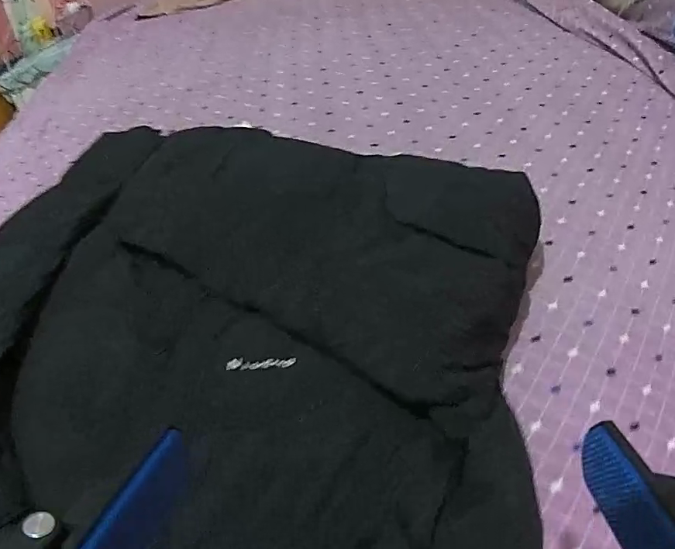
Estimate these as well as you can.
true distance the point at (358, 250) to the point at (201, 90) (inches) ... 22.8
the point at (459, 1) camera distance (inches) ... 38.3
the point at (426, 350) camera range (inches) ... 11.8
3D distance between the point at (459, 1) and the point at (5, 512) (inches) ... 47.8
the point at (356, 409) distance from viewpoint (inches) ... 12.4
